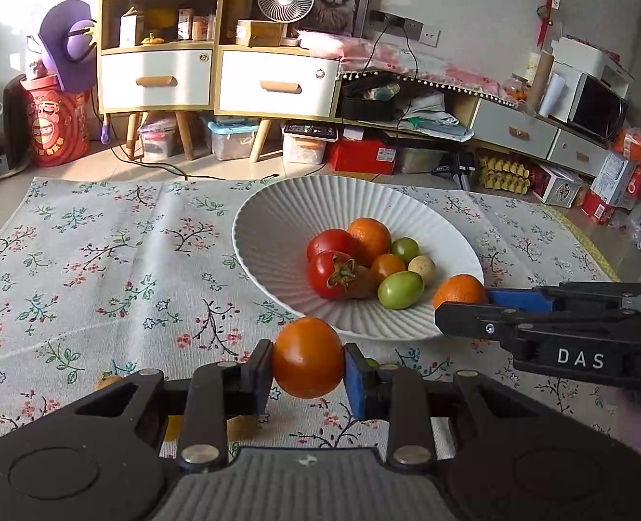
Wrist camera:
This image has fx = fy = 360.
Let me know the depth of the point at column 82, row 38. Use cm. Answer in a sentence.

The camera sees the point at column 82, row 38 at a depth of 76.7 cm.

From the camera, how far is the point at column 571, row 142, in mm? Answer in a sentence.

The point at column 571, row 142 lies at roughly 1270 mm from the camera.

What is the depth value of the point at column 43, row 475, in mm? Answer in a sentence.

In this image, the depth of the point at column 43, row 475 is roughly 40 mm.

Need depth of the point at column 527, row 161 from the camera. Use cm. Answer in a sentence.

From the lens, the point at column 527, row 161 is about 139.6 cm away.

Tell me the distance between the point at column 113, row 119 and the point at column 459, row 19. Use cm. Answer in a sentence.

As the crow flies, the point at column 113, row 119 to the point at column 459, row 19 is 137.9 cm.

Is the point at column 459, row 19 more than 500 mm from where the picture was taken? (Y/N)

Y

